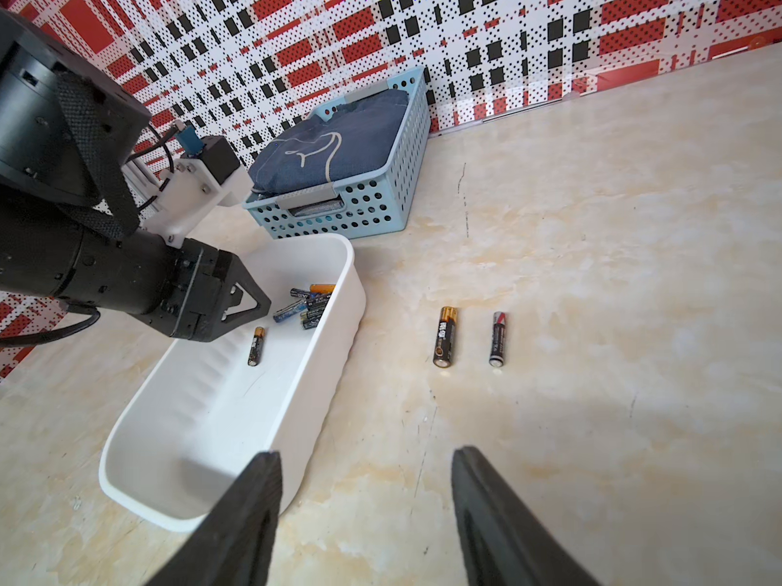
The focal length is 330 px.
[request] Left/right offset of the slim black-and-gold cylindrical battery seen at x=448, y=314 with respect to the end effector, in inches?
[reply] 2.8in right
[request] my fingertips and the blue basket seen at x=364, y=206: how far apart, in inches?
[reply] roughly 12.7in
[request] What forward advance puts the fingertips level with the slim black-and-gold cylindrical battery seen at x=448, y=314, in inches?
[reply] roughly 7.0in
